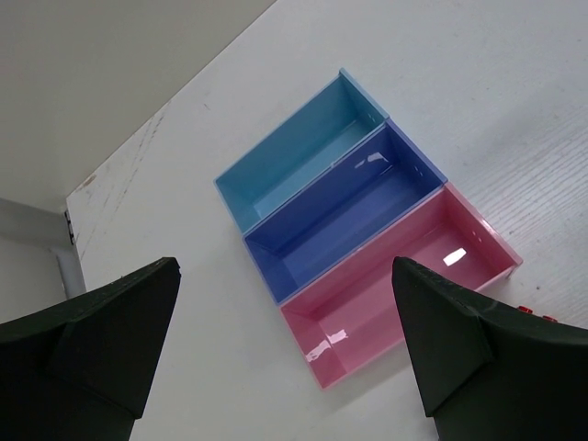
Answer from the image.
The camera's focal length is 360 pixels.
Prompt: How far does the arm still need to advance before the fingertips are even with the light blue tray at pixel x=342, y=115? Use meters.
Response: 0.243 meters

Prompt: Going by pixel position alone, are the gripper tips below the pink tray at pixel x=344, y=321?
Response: No

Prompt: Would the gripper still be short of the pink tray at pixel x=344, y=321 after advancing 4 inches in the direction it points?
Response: No

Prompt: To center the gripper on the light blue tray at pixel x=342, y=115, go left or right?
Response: Right

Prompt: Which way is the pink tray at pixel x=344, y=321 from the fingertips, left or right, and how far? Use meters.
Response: Right 0.051 meters

